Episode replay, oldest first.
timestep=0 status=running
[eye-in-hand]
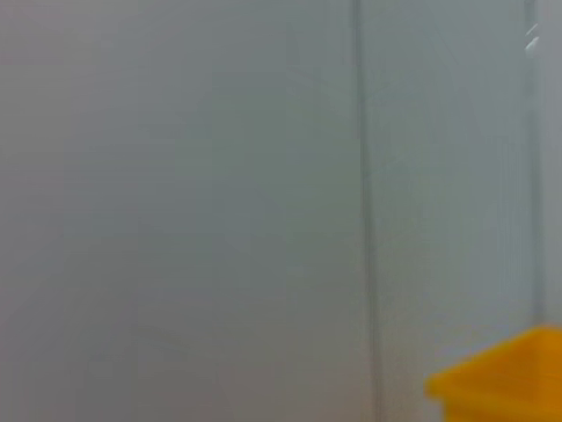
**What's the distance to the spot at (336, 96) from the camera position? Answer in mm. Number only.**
483

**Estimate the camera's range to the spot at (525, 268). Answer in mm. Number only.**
800

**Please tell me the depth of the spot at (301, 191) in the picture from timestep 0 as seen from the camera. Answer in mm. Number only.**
455

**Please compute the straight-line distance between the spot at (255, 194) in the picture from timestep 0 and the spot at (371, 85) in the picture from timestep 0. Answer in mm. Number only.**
153

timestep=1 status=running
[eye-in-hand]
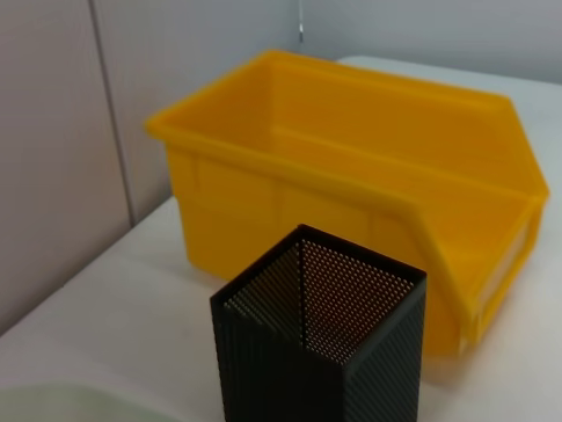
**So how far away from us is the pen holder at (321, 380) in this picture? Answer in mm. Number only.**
285

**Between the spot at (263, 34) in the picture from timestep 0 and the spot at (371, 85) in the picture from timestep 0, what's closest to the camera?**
spot at (263, 34) in the picture from timestep 0

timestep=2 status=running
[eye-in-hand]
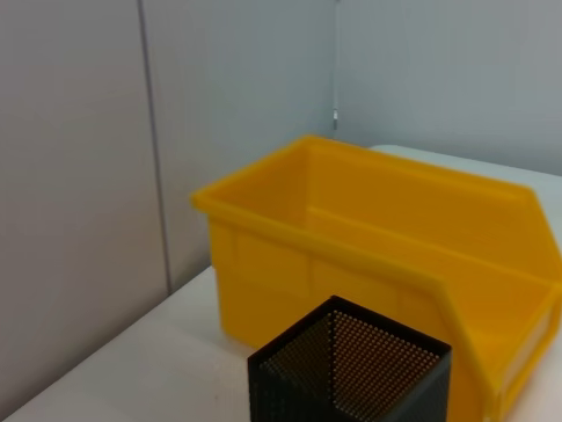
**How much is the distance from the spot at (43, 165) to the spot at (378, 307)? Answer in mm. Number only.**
222

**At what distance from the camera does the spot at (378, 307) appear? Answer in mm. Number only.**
410

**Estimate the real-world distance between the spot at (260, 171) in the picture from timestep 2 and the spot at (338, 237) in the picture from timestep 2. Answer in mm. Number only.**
96

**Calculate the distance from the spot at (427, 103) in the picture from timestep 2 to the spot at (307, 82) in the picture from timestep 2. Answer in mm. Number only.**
155

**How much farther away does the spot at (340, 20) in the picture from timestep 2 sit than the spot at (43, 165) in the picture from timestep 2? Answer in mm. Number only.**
404

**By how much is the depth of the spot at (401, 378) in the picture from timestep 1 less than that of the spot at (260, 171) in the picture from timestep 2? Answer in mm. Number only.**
180

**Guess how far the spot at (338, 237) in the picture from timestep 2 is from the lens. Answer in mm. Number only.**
565

